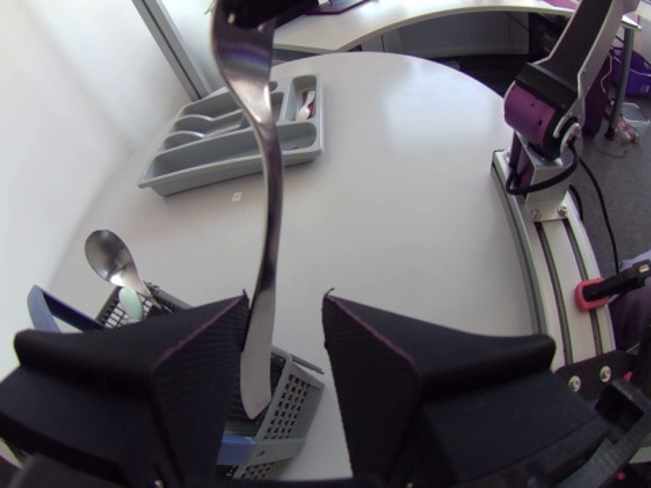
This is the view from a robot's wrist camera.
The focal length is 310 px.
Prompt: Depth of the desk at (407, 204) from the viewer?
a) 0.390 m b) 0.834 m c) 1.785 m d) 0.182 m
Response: a

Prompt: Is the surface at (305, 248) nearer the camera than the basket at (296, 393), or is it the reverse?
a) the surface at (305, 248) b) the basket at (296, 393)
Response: b

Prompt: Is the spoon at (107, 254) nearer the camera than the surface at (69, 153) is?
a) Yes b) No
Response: a

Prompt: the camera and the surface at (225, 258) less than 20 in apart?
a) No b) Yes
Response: b

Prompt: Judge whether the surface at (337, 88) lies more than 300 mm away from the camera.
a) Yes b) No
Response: a

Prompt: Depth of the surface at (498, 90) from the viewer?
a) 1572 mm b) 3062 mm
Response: a

